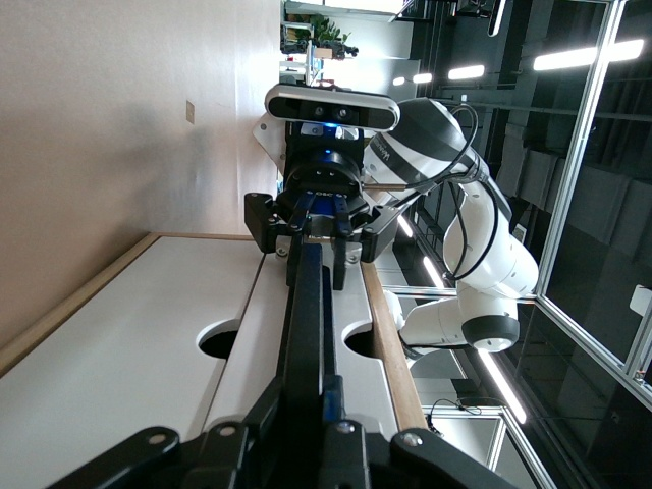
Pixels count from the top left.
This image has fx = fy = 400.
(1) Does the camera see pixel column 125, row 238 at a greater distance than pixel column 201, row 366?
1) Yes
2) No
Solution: 1
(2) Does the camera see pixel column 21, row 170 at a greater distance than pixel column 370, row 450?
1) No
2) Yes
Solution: 2
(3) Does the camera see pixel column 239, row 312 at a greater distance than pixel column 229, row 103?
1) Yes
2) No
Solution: 2
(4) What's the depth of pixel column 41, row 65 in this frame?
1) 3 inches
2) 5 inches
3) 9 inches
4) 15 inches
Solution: 3
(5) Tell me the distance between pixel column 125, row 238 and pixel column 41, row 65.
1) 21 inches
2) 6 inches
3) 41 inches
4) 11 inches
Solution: 2
